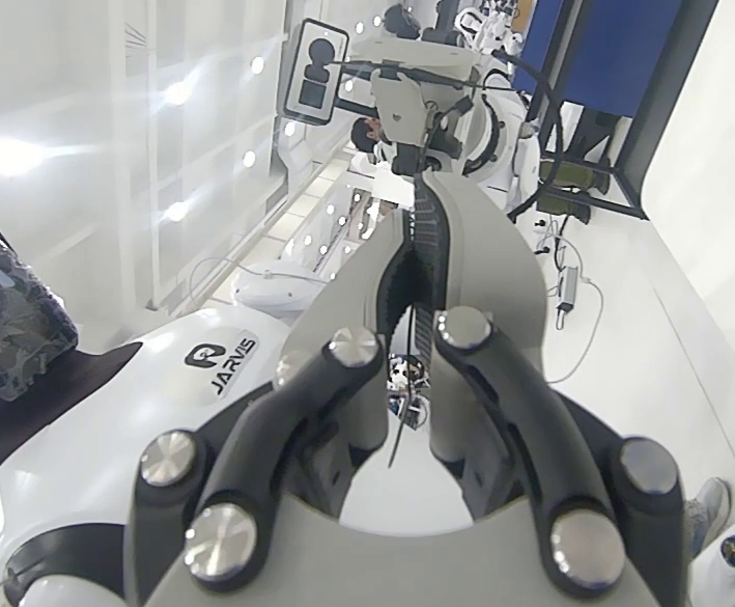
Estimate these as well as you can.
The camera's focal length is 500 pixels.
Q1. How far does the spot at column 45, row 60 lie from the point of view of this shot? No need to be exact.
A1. ~3.4 metres.

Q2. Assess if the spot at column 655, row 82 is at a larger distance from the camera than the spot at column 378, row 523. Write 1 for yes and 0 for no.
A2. 1

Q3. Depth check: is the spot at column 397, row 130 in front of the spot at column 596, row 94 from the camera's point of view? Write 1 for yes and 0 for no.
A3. 1

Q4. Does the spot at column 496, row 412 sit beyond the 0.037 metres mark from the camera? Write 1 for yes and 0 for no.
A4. 1

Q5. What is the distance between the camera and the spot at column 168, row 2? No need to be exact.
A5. ~4.2 metres.

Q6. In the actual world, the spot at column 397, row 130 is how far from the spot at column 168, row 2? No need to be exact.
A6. ~5.1 metres.

